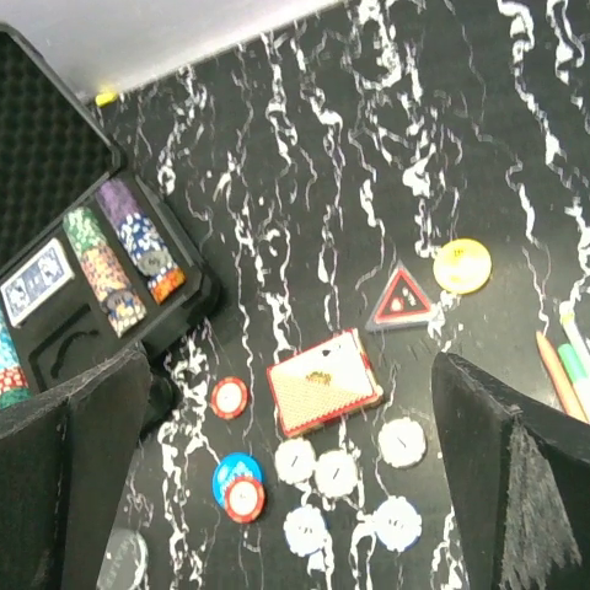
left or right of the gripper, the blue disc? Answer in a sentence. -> Aligning the TCP with the blue disc requires a shift to the left.
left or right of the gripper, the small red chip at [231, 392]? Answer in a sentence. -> Aligning the TCP with the small red chip at [231, 392] requires a shift to the left.
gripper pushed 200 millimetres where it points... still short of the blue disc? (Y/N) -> N
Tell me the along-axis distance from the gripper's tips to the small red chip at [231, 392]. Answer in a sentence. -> To be level with the small red chip at [231, 392], the gripper must still advance 184 millimetres.
